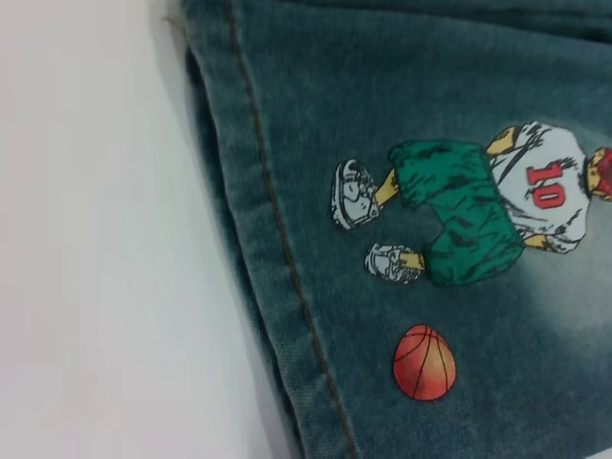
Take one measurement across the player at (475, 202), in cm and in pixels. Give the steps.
Physical size ≈ 5.6 cm
Edges: (466, 144), (487, 277)
Size in pixels = sqrt((487 - 466)^2 + (277 - 144)^2) = 135 px
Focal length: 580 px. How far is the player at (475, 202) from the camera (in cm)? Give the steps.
Depth = focal length * physical size / size in pixels = 580 * 5.6 / 135 = 24.1 cm
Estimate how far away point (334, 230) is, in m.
0.205
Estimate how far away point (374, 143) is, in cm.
21.9
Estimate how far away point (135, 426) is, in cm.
16.6
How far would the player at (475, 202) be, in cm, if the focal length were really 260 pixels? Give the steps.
Depth = focal length * physical size / size in pixels = 260 * 5.6 / 135 = 10.8 cm
